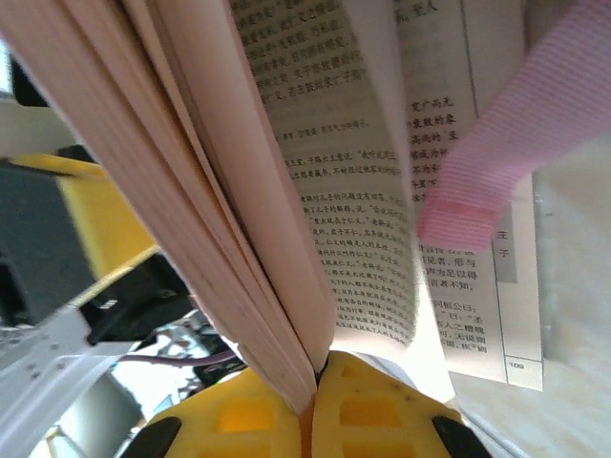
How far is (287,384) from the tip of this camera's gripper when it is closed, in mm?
22

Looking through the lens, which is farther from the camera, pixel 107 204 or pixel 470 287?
pixel 470 287

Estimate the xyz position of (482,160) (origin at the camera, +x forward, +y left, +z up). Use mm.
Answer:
(116, -55, 23)

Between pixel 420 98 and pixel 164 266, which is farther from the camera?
pixel 164 266

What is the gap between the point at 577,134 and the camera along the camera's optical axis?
93 mm

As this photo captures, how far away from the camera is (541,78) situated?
0.092 m

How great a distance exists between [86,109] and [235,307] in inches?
1.44

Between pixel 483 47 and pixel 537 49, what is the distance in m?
0.014

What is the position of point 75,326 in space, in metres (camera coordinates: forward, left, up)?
(0.327, 0.202, -0.082)

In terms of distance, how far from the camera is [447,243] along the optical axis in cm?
14.1

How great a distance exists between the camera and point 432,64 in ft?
0.360

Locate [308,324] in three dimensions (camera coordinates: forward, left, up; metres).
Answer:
(0.078, -0.001, -0.019)

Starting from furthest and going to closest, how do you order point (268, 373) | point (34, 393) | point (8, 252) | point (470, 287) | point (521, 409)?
point (34, 393) → point (521, 409) → point (470, 287) → point (8, 252) → point (268, 373)

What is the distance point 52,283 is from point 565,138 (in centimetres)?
16.1

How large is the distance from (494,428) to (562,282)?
12.8cm

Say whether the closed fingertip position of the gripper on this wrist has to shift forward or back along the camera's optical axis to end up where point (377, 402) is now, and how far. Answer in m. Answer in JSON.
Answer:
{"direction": "back", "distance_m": 0.023}

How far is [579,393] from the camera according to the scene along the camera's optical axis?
0.466 feet

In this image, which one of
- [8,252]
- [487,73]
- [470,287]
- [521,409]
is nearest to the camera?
[487,73]

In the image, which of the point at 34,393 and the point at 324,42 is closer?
the point at 324,42

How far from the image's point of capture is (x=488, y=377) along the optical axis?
171 millimetres

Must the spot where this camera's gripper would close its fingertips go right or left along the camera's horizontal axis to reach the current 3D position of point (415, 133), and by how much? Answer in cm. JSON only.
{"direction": "right", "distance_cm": 3.6}

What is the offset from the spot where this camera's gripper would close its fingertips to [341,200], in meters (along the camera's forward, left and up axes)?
(0.047, -0.013, 0.047)

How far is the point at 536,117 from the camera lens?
3.87 inches

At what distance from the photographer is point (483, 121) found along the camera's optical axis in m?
0.109

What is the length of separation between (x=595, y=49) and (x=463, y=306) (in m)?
0.102

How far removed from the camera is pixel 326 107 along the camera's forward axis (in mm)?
126

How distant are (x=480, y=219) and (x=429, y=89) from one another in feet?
0.158
